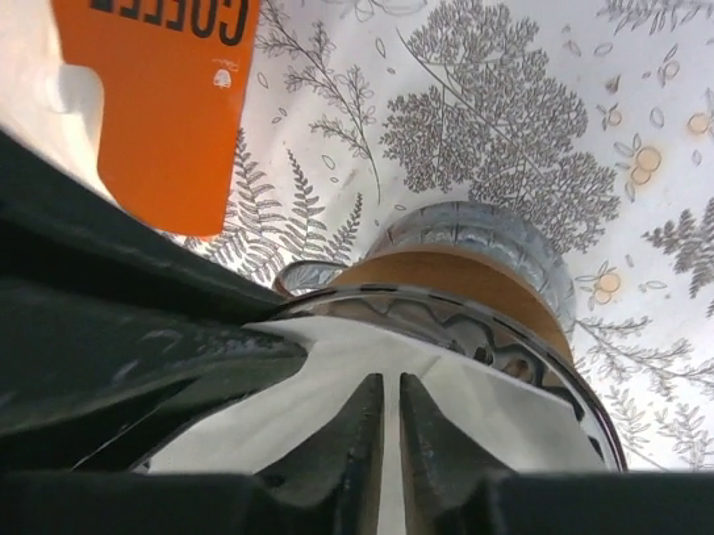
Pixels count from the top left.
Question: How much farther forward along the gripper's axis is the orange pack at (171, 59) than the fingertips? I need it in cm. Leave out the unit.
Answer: 13.6

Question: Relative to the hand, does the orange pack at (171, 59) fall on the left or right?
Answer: left

